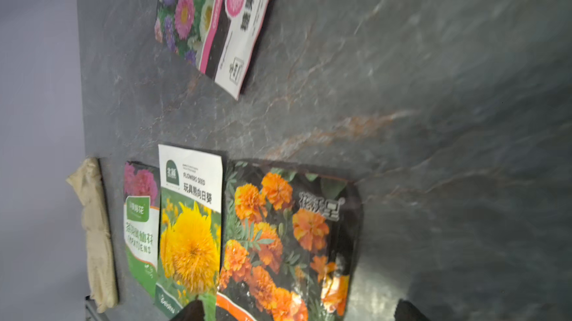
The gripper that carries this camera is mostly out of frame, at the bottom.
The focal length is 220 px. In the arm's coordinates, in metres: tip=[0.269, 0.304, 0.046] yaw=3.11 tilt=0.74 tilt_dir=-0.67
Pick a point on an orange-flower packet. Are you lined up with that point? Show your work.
Orange-flower packet: pixel (292, 225)
Spot straight below the gripper: (328, 291)
Offset right in the image ~ -0.025 m
Offset up in the image ~ 0.030 m
Image right, in the arm's axes = (cos(yaw), sin(yaw)) = (cos(3.11), sin(3.11)) = (-1.000, 0.032)
Image up, in the arm's axes = (-sin(yaw), cos(yaw)) = (-0.032, -1.000)
Move = offset right * image right + offset up * image up = -0.025 * (-1.000, 0.032) + 0.030 * (-0.032, -1.000) = (0.024, -0.031) m
Goal = tip + move = (0.269, 0.304) + (0.024, -0.031) = (0.293, 0.273) m
Distance to move = sqrt(0.024**2 + (-0.031)**2) = 0.039 m
Lined up (within 0.02 m)? 0.039 >= 0.02, so no
